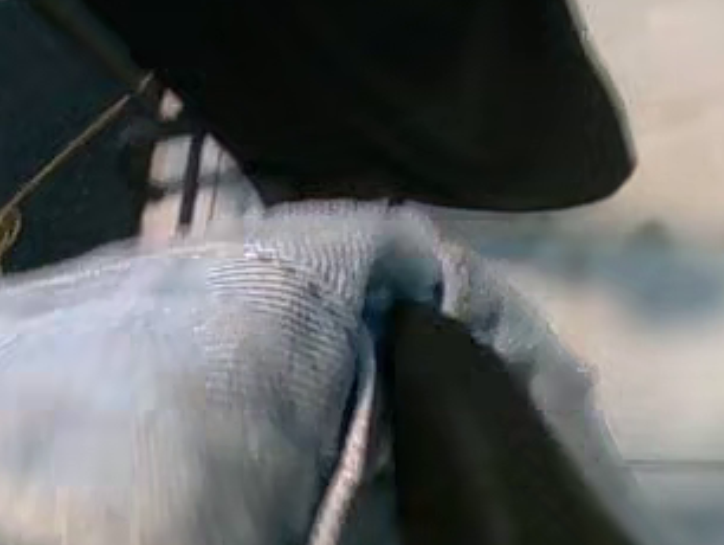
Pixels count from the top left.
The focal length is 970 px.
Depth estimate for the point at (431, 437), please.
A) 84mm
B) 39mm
A) 84mm

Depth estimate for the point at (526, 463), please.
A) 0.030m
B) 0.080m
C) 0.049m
B) 0.080m

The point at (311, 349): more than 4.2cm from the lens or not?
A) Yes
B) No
A) Yes

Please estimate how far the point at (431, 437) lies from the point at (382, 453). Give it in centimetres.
1.4cm

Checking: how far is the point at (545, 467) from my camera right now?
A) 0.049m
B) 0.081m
B) 0.081m

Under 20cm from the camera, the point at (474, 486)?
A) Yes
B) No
A) Yes

